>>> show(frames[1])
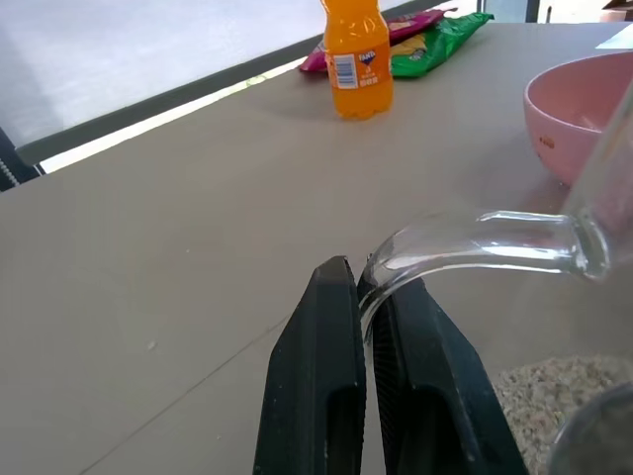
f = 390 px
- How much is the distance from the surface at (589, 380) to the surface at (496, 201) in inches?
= 4.5
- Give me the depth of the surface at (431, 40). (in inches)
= 18.3
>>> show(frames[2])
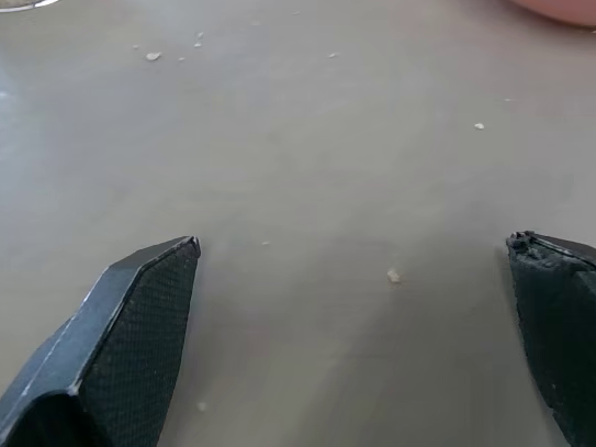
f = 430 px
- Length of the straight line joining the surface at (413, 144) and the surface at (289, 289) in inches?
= 2.2
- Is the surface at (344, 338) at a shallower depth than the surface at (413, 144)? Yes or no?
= yes
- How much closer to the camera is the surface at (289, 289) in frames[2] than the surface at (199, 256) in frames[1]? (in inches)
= 6.2
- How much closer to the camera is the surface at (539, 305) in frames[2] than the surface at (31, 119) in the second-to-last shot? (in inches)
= 17.8
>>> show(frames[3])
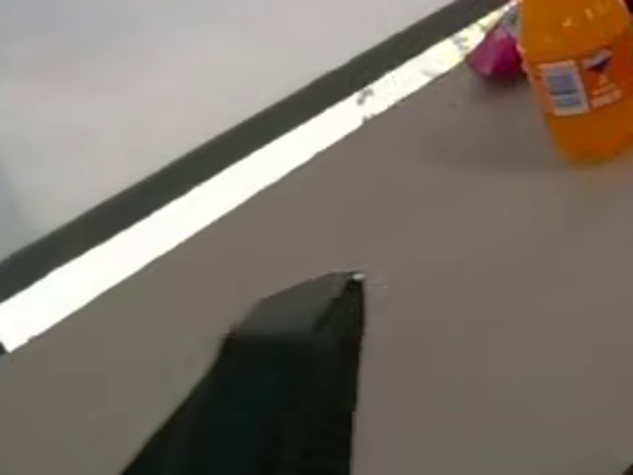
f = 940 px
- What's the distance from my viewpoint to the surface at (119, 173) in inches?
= 30.2
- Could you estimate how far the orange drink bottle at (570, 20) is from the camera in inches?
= 18.0
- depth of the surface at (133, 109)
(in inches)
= 30.1
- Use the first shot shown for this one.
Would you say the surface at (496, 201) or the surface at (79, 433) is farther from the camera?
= surface at (496, 201)
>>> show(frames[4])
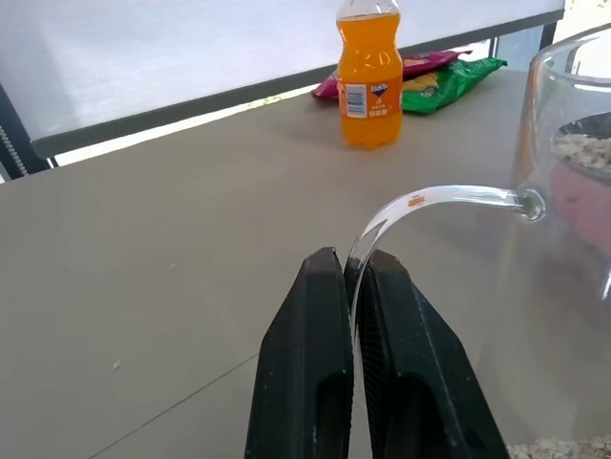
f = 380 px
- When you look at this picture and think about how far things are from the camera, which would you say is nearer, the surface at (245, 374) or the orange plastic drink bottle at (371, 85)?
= surface at (245, 374)
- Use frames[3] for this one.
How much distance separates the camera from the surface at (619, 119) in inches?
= 18.8
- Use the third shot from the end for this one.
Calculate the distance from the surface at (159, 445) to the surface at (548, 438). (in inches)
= 2.9
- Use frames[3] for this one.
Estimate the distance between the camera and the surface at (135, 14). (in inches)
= 29.6
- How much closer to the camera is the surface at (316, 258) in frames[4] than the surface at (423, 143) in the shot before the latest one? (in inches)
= 21.0
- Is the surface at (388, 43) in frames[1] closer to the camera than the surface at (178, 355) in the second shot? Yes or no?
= no
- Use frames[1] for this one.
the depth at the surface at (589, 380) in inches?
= 5.5
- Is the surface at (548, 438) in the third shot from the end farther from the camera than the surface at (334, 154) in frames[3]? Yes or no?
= no
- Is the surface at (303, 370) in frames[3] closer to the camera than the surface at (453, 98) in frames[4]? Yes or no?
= yes
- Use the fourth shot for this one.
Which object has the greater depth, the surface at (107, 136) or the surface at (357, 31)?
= surface at (107, 136)
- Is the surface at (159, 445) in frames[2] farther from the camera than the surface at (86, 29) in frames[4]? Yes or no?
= no
